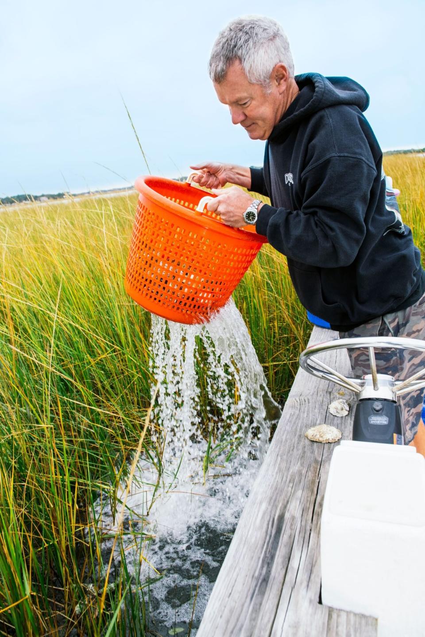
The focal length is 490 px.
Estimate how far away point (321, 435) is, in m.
1.701
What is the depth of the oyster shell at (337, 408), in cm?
190.1
